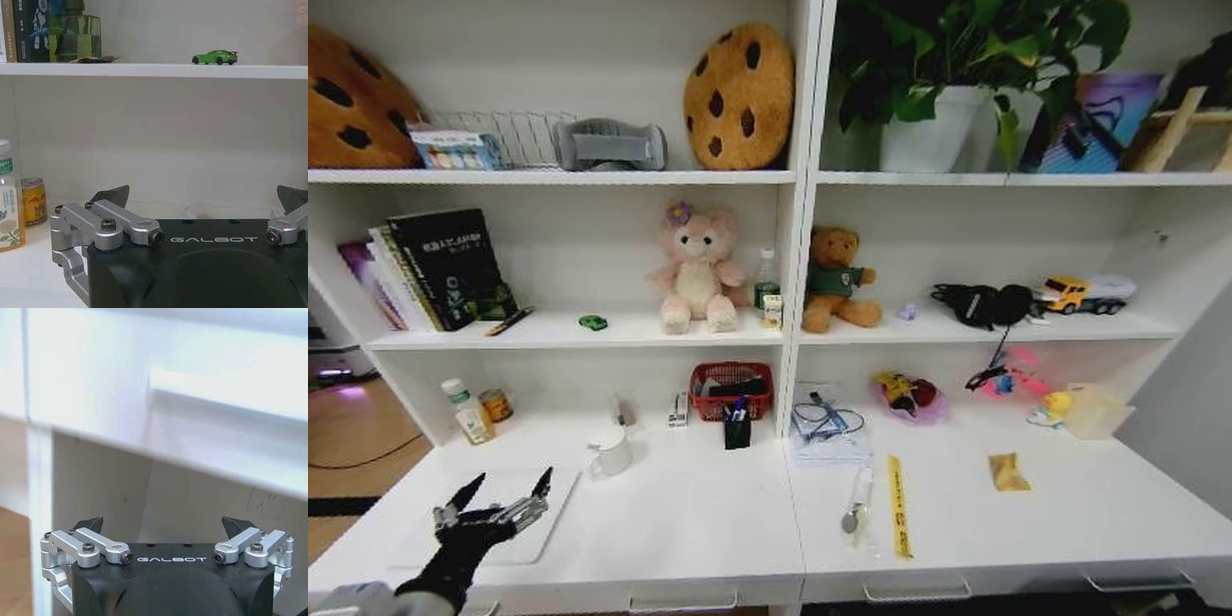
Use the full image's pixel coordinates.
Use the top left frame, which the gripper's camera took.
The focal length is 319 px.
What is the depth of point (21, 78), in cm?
75.9
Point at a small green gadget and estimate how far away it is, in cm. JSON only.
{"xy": [214, 58], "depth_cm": 52.8}
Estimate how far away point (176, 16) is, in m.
0.699
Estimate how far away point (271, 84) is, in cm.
70.9
